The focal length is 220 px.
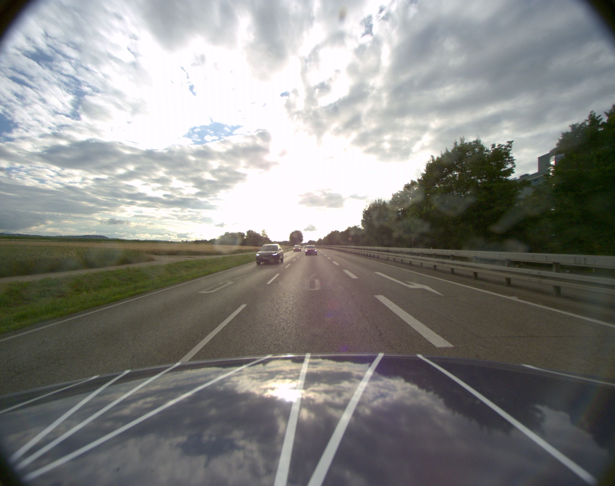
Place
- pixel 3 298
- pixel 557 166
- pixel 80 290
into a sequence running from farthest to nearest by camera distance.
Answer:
pixel 557 166
pixel 80 290
pixel 3 298

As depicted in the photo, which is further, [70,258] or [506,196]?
[506,196]

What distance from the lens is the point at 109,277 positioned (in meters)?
10.8

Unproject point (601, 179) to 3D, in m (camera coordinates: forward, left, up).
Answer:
(12.02, -16.31, 3.66)

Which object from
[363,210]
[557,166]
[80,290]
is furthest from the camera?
[363,210]

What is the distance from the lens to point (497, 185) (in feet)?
66.9

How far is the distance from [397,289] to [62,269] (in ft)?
57.7

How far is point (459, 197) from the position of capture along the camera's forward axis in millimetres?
24564

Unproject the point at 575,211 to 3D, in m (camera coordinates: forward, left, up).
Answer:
(13.75, -16.98, 2.14)

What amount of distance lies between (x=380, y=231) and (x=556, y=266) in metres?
48.2

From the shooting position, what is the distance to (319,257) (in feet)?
82.8

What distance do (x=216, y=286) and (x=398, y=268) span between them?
10.3 meters

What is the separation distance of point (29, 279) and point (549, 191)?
98.7 ft

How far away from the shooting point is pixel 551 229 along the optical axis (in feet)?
82.8

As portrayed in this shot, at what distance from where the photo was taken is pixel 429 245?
33.6 metres

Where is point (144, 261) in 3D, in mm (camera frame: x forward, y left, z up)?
(18415, 13970, -1380)

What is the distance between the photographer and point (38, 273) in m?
11.1

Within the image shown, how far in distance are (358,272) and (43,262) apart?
1748cm

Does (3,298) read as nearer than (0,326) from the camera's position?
No

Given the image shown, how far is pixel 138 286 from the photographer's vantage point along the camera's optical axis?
10.5 m

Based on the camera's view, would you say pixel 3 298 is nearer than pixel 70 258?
Yes

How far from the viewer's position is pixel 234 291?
25.8 feet

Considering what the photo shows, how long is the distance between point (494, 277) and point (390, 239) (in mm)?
45648
